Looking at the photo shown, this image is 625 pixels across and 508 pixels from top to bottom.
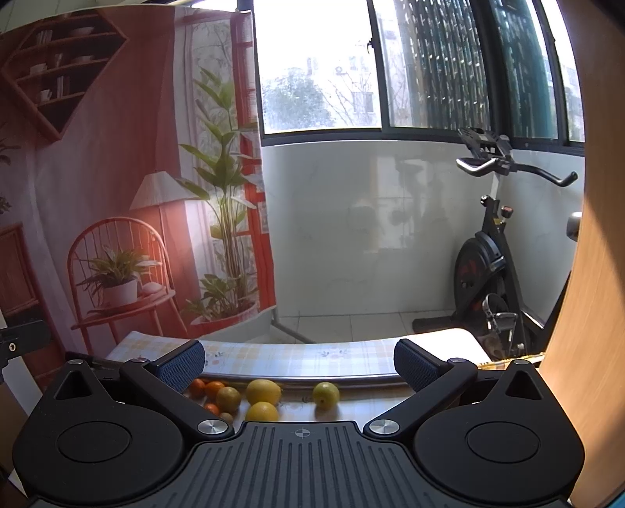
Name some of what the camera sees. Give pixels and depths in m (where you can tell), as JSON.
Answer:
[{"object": "big lemon", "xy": [263, 391], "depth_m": 0.475}, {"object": "wooden panel", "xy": [585, 313]}]

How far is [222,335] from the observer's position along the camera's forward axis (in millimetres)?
1302

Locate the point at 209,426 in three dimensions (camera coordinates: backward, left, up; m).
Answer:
(-0.058, 0.021, -0.035)

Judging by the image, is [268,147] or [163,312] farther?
[268,147]

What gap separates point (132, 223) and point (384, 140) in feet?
4.006

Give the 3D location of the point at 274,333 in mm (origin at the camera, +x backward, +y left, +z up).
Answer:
(-1547, 134, -321)

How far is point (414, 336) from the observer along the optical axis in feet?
2.183

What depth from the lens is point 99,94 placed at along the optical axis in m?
0.710

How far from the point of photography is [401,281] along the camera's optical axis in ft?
5.295

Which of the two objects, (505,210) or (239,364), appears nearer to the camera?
(239,364)

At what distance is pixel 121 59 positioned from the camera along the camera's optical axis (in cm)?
70.6

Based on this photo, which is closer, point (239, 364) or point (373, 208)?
point (239, 364)

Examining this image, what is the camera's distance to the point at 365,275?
5.309 feet

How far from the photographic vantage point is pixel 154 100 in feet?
2.826

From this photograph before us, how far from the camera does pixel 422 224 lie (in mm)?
1480

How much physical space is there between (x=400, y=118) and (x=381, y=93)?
0.183 m

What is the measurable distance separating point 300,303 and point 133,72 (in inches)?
57.47

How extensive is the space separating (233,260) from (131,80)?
2.937 ft
